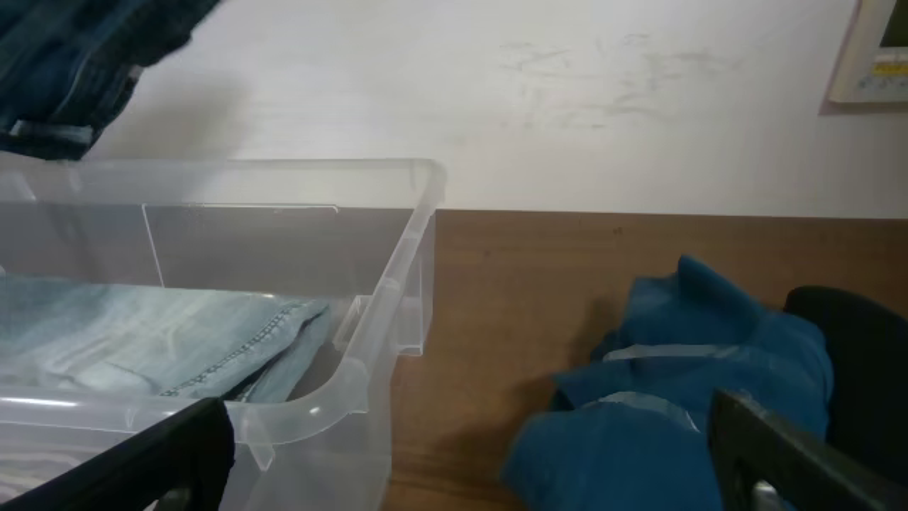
<question>Align with the blue garment at pixel x=681, y=383: left or right?</question>
<answer>right</answer>
<question>Need depth of the blue garment at pixel x=681, y=383 from the camera. Use centimetres.</question>
<answer>23</answer>
